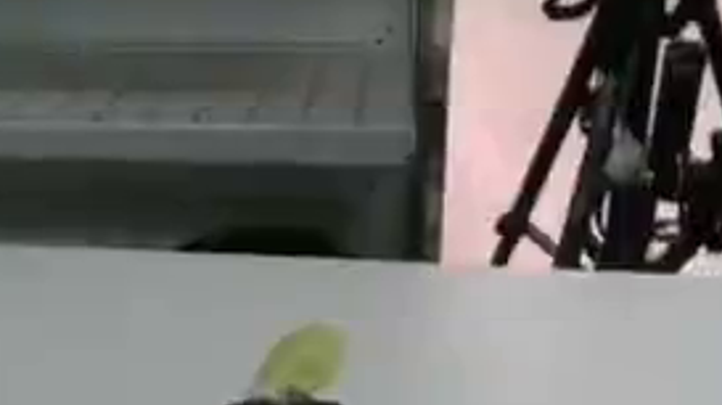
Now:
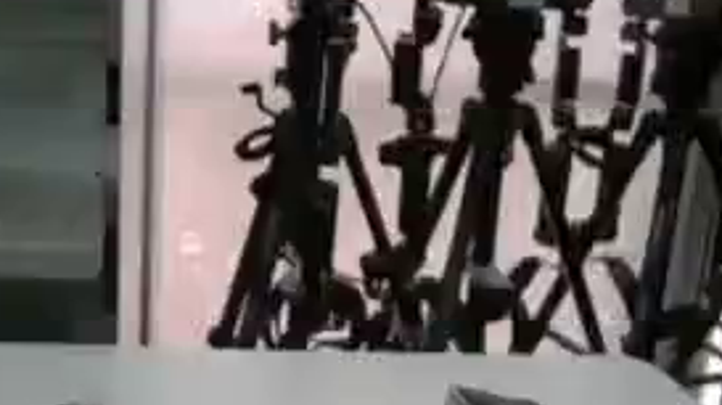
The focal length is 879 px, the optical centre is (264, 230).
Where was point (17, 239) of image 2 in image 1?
[310, 120]
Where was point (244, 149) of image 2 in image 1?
[555, 7]
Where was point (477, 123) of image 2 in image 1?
out of view
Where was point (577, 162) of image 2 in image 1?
out of view
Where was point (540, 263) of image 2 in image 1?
out of view
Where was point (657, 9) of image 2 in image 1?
out of view
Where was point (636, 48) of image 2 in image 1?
out of view
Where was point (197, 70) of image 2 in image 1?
out of view
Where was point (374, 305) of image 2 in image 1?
out of view
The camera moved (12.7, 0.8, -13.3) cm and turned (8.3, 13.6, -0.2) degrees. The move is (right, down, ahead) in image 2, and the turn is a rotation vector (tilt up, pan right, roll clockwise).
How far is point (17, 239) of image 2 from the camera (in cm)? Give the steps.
In image 1: (310, 120)
Lens distortion: small
Without the rotation = (310, 120) rotated by (-8.3, -13.6, 0.2) degrees = (100, 248)
Disparity in x = 100 - 17 = 83 px
Pixels from centre = 100 - 264 = -164 px
Depth = (focal length · move right - pixels from centre · move ahead) / disparity = (879 · 12.7 - (-164) · (-13.3)) / 83 = (11163.3 - 2181.2) / 83 = 8982.1 / 83 = 108.2 cm
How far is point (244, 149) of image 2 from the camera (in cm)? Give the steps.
In image 1: (555, 7)
Lens distortion: small
Without the rotation = (555, 7) rotated by (-8.3, -13.6, 0.2) degrees = (332, 147)
Disparity in x = 332 - 244 = 88 px
Pixels from centre = 332 - 264 = 68 px
Depth = (focal length · move right - pixels from centre · move ahead) / disparity = (879 · 12.7 - 68 · (-13.3)) / 88 = (11163.3 - (-904.4)) / 88 = 12067.7 / 88 = 137.1 cm
